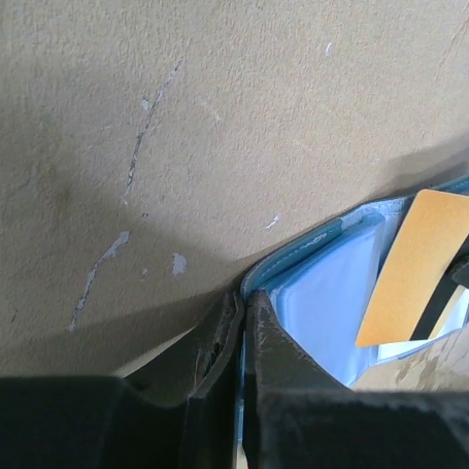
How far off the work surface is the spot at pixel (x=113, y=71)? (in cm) Its height is 0.0 cm.
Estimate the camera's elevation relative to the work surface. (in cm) The camera is at 10.1 cm.
